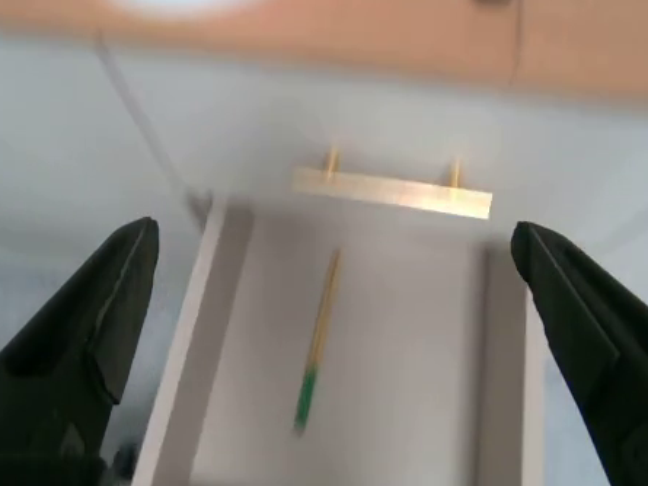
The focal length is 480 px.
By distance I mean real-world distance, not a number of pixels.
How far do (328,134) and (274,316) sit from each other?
0.317 metres

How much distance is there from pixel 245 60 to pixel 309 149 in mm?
112

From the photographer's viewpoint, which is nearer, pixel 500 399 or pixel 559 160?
pixel 559 160

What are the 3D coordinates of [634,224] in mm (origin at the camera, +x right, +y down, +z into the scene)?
(272, -16, 428)

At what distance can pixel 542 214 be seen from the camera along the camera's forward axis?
16.88 inches

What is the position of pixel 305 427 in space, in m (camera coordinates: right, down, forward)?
(-0.023, 0.221, 0.569)

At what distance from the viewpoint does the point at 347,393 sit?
22.93 inches

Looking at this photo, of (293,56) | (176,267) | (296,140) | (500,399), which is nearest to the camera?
(293,56)

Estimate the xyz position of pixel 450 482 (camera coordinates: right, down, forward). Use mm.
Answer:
(145, 275, 550)

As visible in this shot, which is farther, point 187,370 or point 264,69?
point 187,370

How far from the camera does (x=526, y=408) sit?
1.491ft

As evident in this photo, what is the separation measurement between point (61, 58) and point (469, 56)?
0.258 metres

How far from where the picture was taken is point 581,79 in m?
0.261

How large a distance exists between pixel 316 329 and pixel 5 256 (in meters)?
0.645

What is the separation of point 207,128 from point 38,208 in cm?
35.3

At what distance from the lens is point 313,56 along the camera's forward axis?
26.7 centimetres

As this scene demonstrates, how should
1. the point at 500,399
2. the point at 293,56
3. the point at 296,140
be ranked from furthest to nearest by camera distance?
the point at 500,399 → the point at 296,140 → the point at 293,56

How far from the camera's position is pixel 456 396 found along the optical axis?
581 mm

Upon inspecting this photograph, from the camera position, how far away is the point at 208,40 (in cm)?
26.6

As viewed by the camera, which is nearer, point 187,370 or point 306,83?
point 306,83

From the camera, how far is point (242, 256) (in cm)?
60.8

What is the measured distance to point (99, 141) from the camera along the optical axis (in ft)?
1.322

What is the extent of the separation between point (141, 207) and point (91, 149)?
0.114 meters
